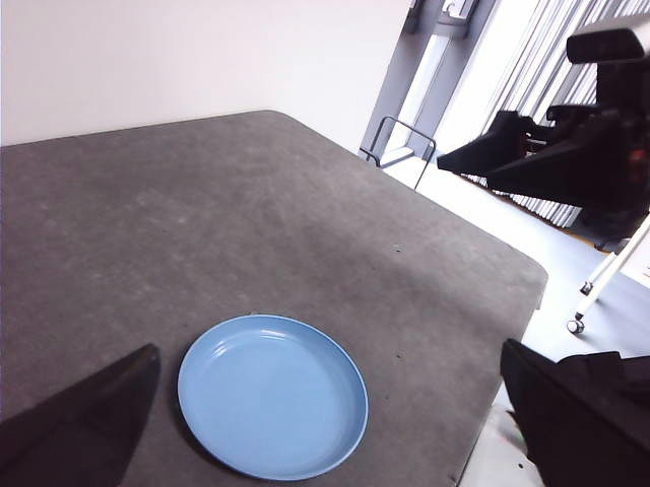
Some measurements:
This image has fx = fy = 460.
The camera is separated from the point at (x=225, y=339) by 0.522 m.
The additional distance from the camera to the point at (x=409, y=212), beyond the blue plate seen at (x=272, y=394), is 0.487 m.
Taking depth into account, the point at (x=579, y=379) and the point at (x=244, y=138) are 0.988 m apart.
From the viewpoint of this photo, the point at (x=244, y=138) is 1.017 m away.
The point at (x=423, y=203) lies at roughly 1.041 m from the camera.
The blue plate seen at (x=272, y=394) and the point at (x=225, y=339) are 0.082 m apart.
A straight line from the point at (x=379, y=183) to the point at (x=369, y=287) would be 0.398 m long.
